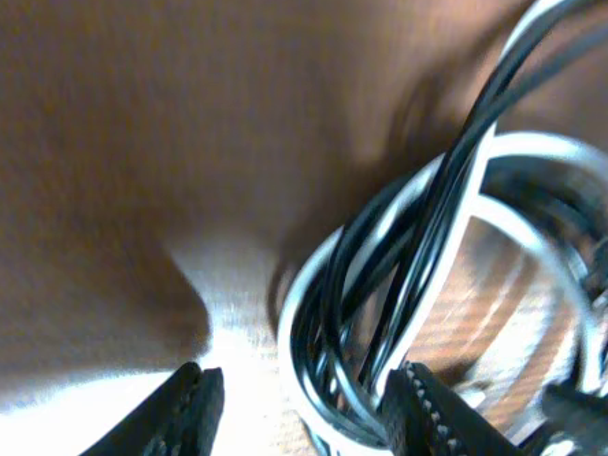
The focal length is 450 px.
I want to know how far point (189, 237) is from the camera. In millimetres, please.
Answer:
92
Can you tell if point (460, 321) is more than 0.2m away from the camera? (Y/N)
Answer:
N
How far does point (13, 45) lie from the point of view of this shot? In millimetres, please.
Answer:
71
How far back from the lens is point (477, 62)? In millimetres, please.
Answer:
108
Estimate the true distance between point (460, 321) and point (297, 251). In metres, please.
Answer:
0.060
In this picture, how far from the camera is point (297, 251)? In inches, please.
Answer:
4.1
